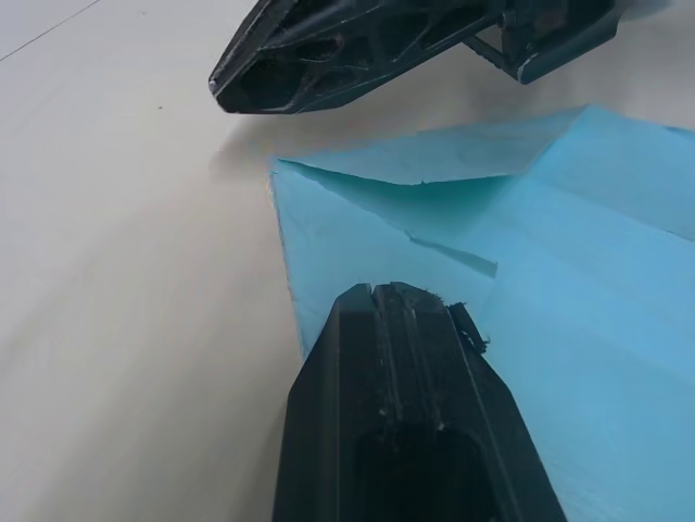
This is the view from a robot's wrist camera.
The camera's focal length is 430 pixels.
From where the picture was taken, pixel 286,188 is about twelve centimetres away.
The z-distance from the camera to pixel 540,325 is nine centimetres.
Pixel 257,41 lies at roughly nine centimetres from the camera.
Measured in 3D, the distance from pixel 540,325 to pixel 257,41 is nine centimetres.
